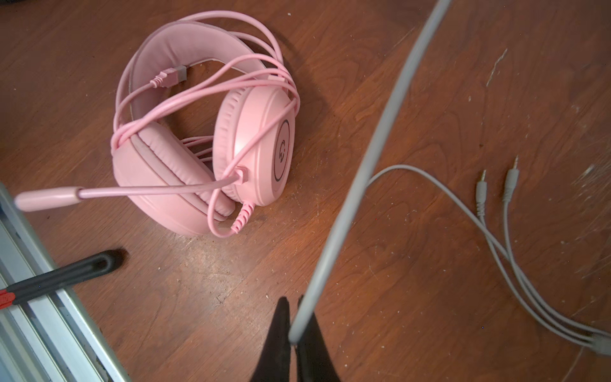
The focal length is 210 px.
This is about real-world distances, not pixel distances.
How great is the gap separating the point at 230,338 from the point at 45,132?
1.067 ft

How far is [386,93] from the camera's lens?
255 millimetres

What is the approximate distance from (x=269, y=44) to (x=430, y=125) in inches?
8.46

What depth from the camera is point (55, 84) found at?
27.5cm

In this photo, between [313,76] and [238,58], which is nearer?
[238,58]

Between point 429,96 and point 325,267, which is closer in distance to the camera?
point 325,267

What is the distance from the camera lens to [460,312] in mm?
221

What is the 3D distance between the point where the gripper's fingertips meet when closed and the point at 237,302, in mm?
163

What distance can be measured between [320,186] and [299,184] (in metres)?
0.024

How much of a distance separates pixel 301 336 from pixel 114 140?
189 millimetres

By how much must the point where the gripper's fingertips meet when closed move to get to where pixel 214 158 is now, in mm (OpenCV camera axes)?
(-56, -69, 62)

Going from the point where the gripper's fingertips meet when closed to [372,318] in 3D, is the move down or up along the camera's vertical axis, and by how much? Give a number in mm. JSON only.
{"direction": "down", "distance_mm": 79}

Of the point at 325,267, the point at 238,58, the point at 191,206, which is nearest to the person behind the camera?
the point at 325,267

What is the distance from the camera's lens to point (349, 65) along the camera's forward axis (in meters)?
0.261

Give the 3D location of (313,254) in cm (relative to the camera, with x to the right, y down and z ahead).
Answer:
(2.3, 7.0, 23.4)

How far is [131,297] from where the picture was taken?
237 millimetres

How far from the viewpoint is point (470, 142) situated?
243mm

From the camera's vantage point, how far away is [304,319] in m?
0.074

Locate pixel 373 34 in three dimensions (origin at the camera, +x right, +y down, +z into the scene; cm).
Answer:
(10.1, -17.6, 26.5)

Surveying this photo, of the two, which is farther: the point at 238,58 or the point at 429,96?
the point at 429,96

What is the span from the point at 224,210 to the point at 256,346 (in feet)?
0.477

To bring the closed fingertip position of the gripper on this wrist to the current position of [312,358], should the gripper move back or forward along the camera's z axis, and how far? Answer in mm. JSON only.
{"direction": "back", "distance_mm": 33}

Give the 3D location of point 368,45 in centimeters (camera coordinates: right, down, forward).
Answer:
(9.4, -16.2, 26.4)

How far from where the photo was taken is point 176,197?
154 millimetres

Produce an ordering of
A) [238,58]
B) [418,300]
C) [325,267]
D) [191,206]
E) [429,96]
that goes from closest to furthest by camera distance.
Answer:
[325,267] < [191,206] < [238,58] < [418,300] < [429,96]

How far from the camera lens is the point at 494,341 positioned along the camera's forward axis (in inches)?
8.51

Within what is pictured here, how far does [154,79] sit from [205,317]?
244mm
